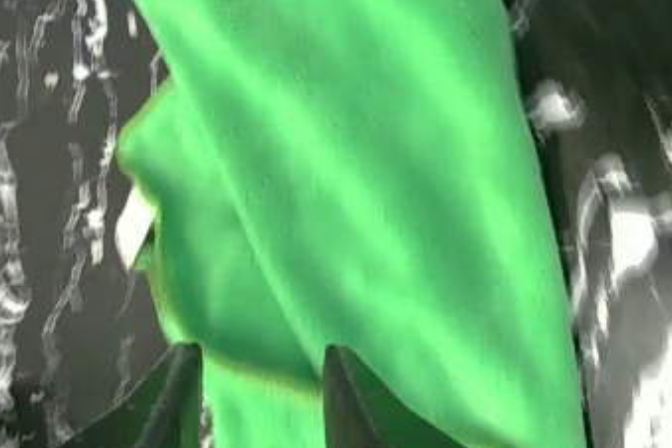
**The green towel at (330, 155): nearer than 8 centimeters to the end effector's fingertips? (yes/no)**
No

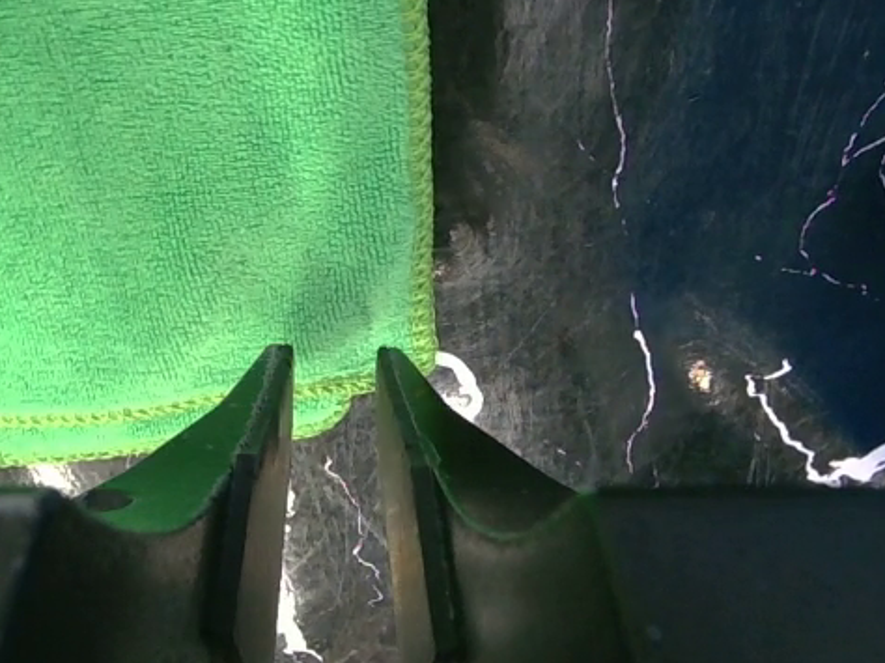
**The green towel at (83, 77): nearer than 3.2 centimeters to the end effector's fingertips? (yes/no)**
No

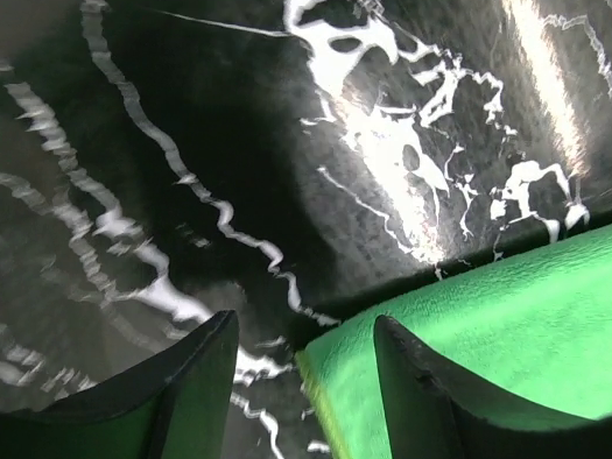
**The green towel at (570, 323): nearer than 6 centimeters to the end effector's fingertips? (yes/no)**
No

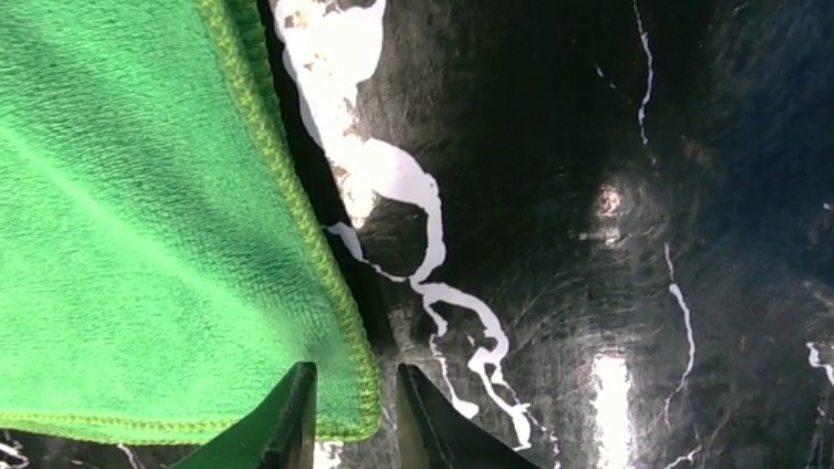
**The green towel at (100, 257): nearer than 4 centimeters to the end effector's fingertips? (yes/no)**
No

